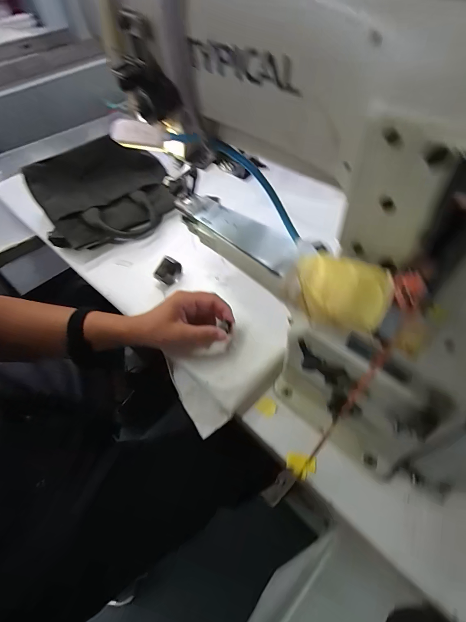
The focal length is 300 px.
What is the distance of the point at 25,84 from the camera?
4.023 feet

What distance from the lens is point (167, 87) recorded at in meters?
0.26

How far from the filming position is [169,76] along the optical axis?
25.6cm

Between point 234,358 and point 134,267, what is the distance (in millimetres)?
278

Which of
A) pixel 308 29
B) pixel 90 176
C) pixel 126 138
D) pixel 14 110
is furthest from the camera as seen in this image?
pixel 14 110

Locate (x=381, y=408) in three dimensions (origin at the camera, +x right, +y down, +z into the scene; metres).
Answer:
(0.138, 0.090, 0.283)

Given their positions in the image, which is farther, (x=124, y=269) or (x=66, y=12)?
(x=66, y=12)

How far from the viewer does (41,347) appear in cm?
45.7

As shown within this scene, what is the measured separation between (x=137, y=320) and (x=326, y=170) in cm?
32.1

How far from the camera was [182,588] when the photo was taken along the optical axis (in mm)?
634

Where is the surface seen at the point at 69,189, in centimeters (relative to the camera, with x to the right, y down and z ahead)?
(-32.4, -24.0, 60.4)

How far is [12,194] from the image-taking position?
2.558 feet

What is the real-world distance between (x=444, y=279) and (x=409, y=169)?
6.3 centimetres

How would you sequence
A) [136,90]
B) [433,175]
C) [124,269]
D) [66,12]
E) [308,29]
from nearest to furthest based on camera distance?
[433,175], [308,29], [136,90], [124,269], [66,12]

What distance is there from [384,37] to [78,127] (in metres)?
1.33

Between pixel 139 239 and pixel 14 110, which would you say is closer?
pixel 139 239

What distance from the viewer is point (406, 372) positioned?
0.775 feet

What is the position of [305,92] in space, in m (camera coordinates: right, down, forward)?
(0.043, -0.129, 0.180)

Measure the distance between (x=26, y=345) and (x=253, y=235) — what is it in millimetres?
369

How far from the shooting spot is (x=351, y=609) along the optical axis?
60.2cm

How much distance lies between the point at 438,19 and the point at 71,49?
1.75m

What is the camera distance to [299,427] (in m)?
0.39

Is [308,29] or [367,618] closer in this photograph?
[308,29]
